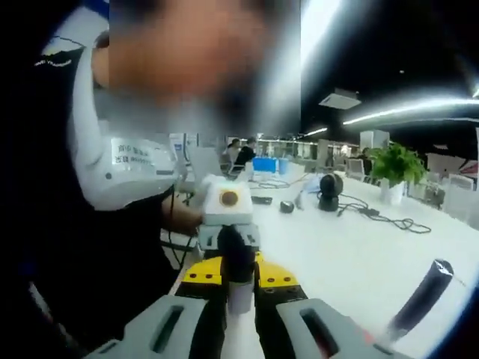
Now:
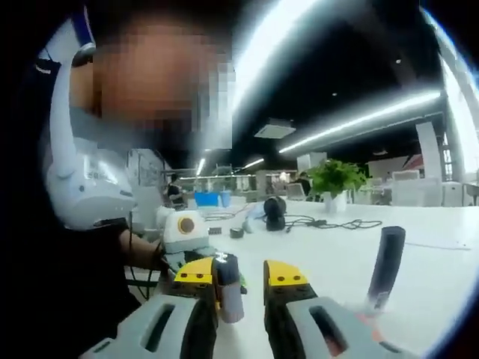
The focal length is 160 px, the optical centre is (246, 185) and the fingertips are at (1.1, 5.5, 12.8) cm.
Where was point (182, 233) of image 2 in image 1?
[223, 206]
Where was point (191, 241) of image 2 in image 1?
[231, 215]
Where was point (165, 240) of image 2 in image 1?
[206, 211]
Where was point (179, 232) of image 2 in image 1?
[221, 205]
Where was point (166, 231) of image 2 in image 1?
[206, 202]
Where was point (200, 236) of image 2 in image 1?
[242, 212]
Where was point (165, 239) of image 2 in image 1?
[206, 210]
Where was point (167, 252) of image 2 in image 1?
[205, 223]
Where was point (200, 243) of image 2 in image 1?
[241, 219]
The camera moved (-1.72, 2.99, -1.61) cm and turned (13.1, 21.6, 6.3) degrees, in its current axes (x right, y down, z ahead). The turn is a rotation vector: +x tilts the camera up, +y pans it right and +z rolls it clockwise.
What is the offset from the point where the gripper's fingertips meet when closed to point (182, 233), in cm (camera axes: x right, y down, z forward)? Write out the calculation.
Match in image 1: (223, 206)
Lens distortion: too large to triangulate
Depth by eye ~ 22.6 cm
Right of the camera ~ -9.9 cm
Down from the camera ~ 7.5 cm
Offset = (right, down, depth) - fingertips = (-9.9, 7.5, 22.6) - (1.1, 5.5, 12.8) = (-11.0, 2.0, 9.8) cm
Between the fingers? no
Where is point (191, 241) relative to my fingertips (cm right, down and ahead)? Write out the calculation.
Match in image 1: (231, 215)
Lens distortion: too large to triangulate
Depth by eye ~ 23.3 cm
Right of the camera ~ -8.8 cm
Down from the camera ~ 8.9 cm
Offset = (right, down, depth) - fingertips = (-8.8, 8.9, 23.3) - (1.1, 5.5, 12.8) = (-9.9, 3.4, 10.5) cm
Between the fingers? no
